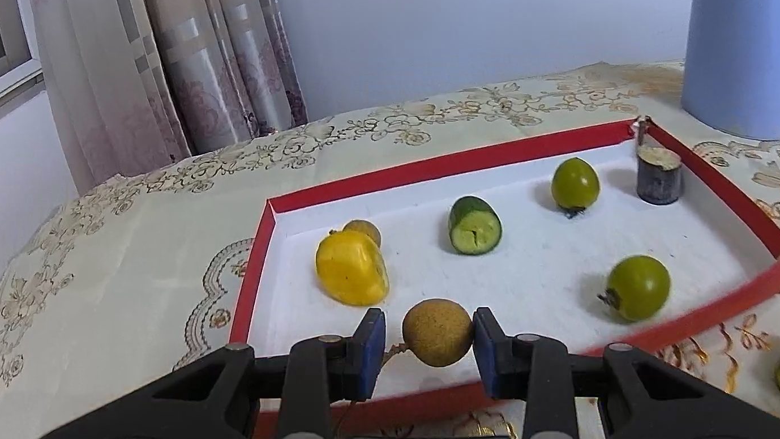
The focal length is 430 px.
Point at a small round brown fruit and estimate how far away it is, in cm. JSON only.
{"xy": [436, 324], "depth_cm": 13.7}
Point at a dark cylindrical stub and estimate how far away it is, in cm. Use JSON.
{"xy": [659, 169], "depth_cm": 26.5}
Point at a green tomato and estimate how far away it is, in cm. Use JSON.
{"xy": [637, 289], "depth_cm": 19.1}
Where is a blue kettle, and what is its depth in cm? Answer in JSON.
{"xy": [748, 74], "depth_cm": 32.3}
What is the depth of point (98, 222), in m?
0.401
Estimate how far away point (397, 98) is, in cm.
117.6
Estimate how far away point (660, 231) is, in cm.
25.8
